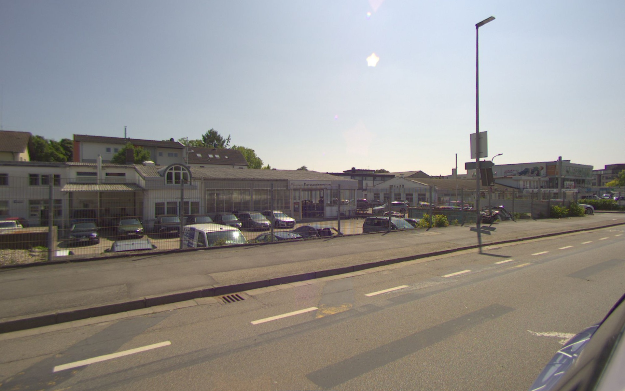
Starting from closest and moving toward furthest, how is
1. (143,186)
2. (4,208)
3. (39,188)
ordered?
(143,186)
(39,188)
(4,208)

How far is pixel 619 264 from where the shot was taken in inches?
275

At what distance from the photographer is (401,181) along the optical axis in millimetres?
64419

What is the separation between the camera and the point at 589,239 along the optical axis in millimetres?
11681

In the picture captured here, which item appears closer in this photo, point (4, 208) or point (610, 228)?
point (610, 228)

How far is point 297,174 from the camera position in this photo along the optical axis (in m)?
43.3

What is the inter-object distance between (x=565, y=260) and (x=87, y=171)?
37804 millimetres

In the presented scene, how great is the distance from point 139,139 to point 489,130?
221ft

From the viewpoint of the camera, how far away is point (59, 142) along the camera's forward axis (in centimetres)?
6600

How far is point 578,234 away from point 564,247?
200 inches

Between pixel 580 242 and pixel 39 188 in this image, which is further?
pixel 39 188

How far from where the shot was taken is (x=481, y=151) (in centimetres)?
1531

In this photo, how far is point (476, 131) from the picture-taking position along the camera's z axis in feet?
50.6

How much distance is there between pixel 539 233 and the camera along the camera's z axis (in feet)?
41.1

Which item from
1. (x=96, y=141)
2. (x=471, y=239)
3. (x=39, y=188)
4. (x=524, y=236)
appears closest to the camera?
(x=471, y=239)

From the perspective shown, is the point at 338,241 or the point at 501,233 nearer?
the point at 338,241

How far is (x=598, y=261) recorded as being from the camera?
24.4 feet

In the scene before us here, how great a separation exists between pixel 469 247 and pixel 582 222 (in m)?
13.0

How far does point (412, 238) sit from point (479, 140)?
25.4 feet

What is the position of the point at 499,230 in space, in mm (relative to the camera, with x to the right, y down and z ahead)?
(7666, 1497, 12965)

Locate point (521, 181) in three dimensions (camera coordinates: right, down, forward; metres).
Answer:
(51.28, -2.46, 77.80)

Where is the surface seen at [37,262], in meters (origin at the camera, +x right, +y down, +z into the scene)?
(-5.68, 1.42, 6.78)

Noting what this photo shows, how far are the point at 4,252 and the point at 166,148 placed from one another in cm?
6292
